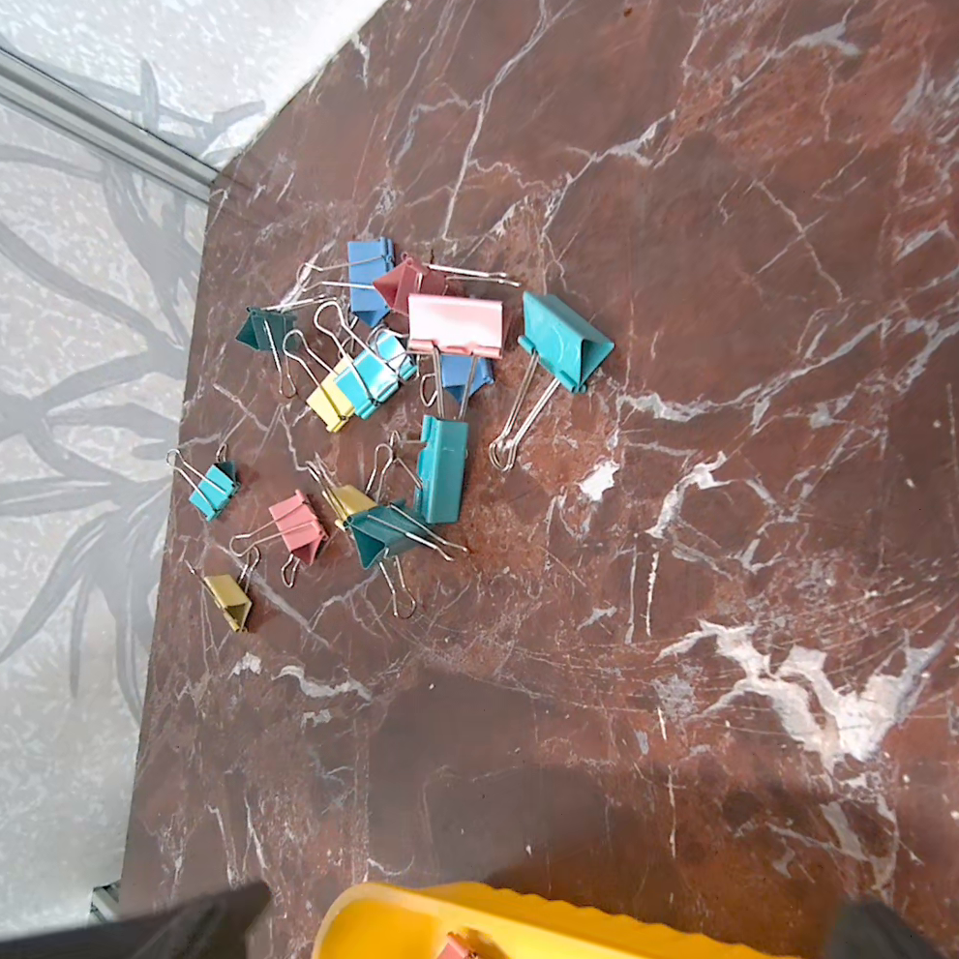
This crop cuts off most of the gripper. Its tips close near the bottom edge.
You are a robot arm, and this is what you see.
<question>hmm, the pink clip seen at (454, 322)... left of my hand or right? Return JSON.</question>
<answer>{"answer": "left"}</answer>
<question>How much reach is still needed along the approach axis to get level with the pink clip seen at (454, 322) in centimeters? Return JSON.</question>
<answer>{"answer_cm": 28.9}</answer>
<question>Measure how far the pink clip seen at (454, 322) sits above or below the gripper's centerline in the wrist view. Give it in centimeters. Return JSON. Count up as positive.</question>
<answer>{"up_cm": 3.7}</answer>
